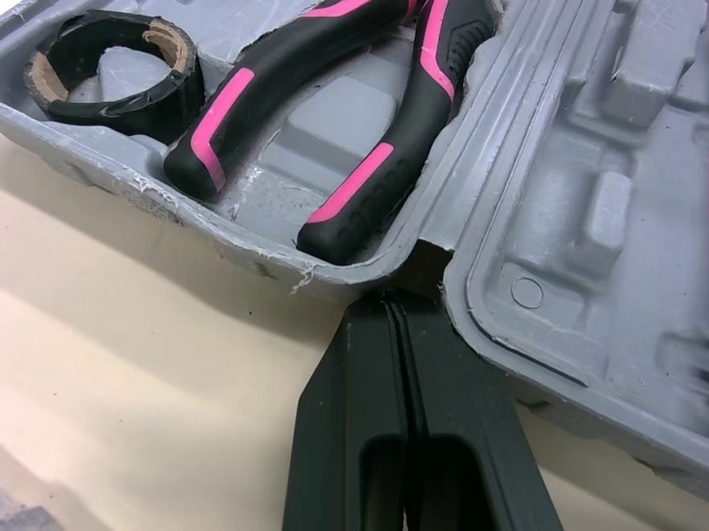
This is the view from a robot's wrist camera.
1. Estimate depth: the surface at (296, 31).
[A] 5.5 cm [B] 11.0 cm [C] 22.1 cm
B
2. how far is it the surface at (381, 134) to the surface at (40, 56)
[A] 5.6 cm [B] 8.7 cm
B
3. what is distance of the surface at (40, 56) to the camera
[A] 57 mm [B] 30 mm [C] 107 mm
C
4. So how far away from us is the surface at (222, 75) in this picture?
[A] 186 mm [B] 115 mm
B
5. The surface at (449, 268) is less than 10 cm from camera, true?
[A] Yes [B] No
A
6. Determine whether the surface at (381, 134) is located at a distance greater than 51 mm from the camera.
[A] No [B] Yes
B
